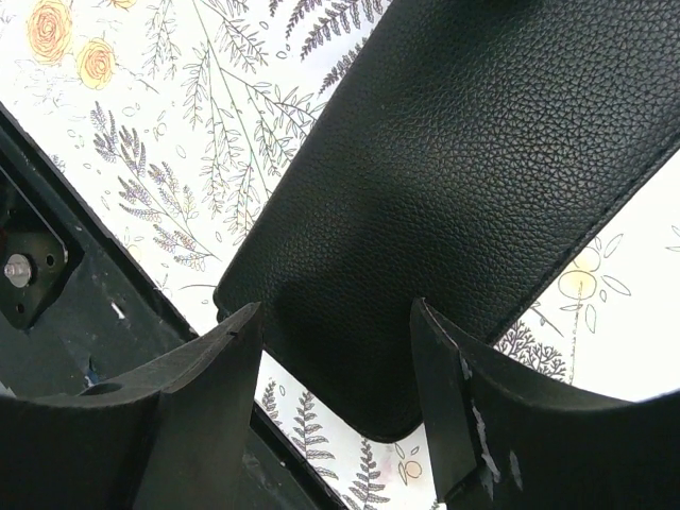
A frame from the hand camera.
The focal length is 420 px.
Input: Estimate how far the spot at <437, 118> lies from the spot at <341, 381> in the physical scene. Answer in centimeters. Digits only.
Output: 10.8
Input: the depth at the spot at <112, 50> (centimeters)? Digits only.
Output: 21.7
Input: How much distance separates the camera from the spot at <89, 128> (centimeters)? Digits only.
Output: 22.5
